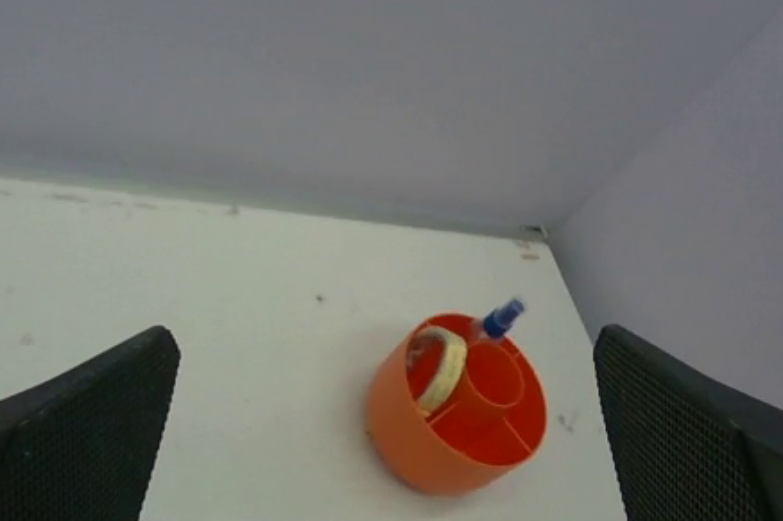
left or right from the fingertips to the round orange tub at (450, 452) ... Right
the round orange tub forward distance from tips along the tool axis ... 0.18 metres
